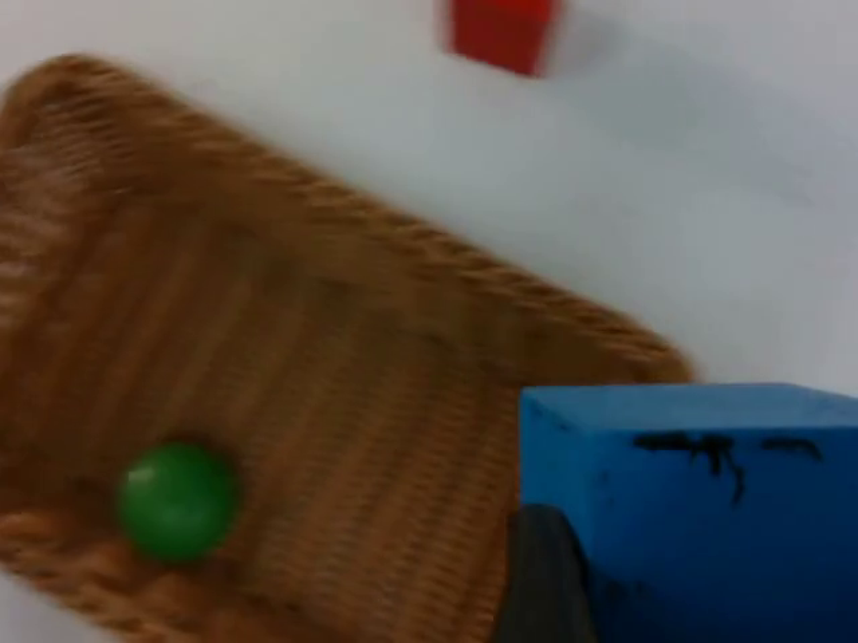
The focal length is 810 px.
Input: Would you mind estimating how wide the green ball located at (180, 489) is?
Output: roughly 4.3 cm
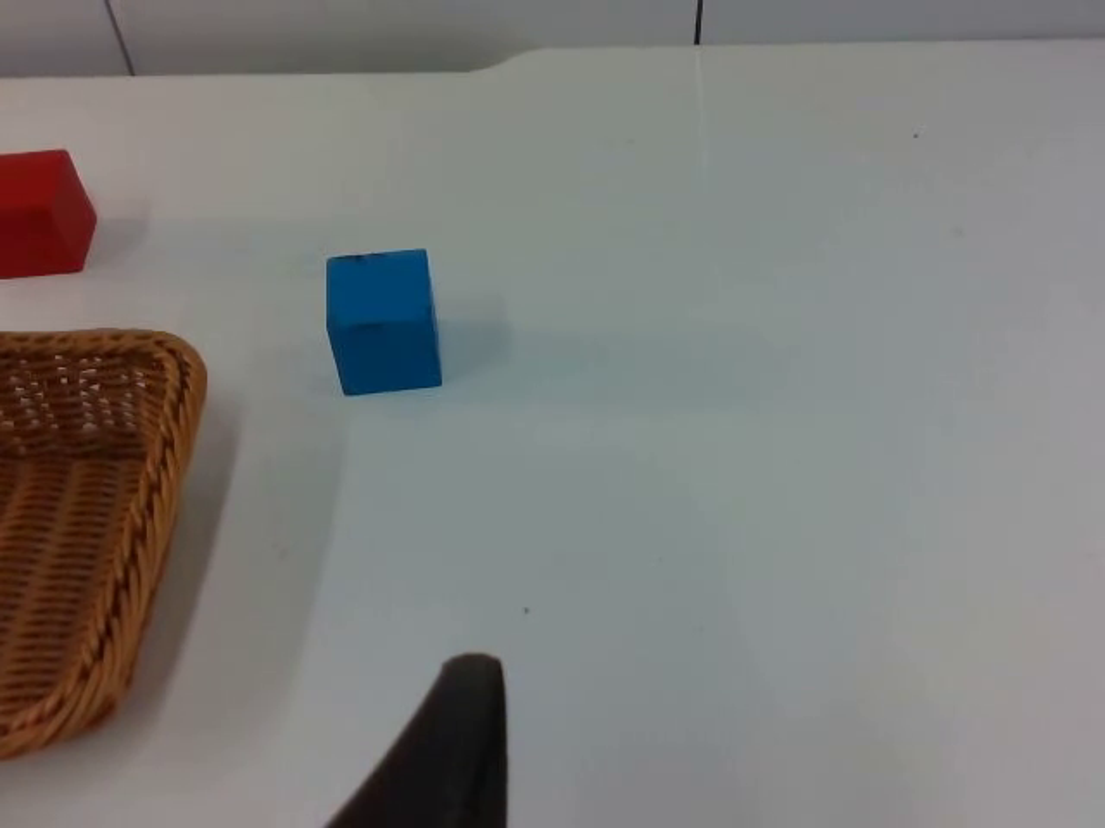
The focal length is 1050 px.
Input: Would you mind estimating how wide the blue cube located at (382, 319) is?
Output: roughly 5.0 cm
